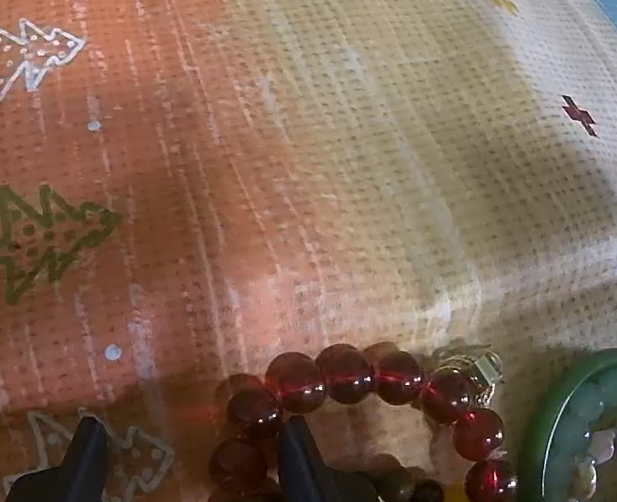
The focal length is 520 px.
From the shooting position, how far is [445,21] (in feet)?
0.60

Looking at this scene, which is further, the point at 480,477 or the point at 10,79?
the point at 10,79

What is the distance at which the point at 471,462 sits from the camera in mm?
128

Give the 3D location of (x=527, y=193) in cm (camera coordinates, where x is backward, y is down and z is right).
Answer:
(-15.6, -1.9, 7.1)

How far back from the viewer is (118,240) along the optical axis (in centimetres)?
12.5

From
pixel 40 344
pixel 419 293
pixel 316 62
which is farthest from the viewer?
pixel 316 62

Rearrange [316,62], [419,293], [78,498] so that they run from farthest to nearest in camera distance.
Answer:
[316,62] > [419,293] > [78,498]

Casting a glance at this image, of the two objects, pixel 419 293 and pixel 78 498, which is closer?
pixel 78 498

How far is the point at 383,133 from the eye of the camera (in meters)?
0.16

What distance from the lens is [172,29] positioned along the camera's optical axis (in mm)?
157

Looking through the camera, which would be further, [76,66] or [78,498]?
[76,66]

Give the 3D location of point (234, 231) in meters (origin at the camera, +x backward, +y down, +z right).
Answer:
(-0.132, -0.005, -0.019)

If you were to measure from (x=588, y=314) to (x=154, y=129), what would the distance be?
14.4 cm

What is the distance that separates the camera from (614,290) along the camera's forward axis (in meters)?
0.15

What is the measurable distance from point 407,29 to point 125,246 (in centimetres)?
12.8

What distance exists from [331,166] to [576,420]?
10.3cm

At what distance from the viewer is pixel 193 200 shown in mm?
134

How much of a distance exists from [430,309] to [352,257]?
25mm

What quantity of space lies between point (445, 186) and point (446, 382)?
5.8cm

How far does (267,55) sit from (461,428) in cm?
12.4

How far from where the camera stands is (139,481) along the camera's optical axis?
0.11 meters

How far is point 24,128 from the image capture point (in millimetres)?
133

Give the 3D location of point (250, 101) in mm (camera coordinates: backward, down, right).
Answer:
(-151, -45, -16)
